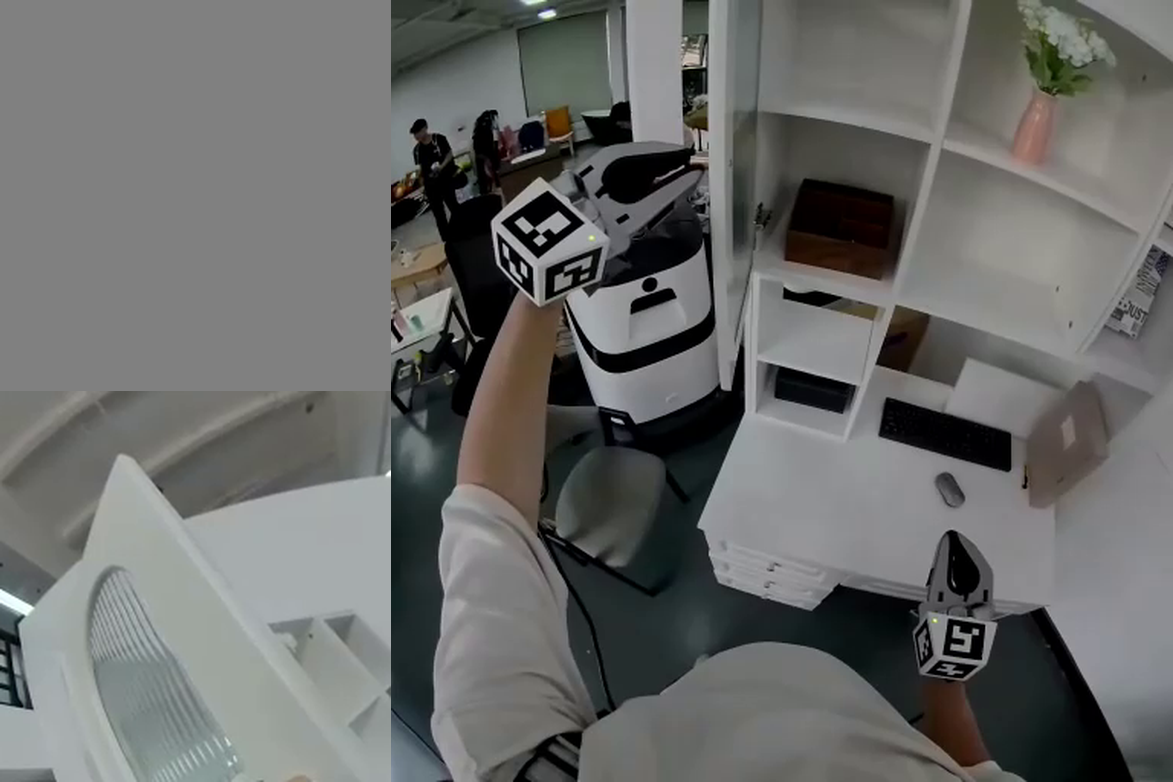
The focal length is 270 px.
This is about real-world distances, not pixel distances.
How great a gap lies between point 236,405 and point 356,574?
4660 mm

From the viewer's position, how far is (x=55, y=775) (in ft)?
4.519

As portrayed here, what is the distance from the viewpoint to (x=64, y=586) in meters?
2.296

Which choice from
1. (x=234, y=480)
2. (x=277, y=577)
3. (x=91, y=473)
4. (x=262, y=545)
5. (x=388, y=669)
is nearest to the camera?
(x=388, y=669)

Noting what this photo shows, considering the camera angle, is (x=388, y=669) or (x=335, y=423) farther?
(x=335, y=423)

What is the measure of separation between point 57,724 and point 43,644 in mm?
681

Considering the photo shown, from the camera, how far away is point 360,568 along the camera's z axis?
3.965 ft

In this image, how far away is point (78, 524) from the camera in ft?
16.047

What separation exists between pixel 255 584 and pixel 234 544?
0.362m

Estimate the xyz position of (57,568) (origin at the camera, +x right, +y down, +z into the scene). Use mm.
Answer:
(-2012, -305, 4019)

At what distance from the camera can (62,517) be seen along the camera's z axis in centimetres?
469.5

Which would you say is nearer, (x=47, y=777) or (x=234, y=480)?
(x=47, y=777)

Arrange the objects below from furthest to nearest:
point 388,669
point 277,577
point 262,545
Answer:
point 262,545, point 277,577, point 388,669

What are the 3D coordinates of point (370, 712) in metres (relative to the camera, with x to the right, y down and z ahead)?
(0.485, 0.348, 0.584)

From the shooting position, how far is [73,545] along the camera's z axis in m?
5.088

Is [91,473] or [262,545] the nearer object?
[262,545]

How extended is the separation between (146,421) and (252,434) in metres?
1.884

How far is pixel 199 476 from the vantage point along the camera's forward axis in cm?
499.1

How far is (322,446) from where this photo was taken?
5248 millimetres

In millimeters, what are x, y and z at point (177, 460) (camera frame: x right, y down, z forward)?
(-371, -2162, 4734)

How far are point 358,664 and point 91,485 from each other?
4.879 metres

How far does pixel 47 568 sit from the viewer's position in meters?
3.740

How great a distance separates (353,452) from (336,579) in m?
5.260
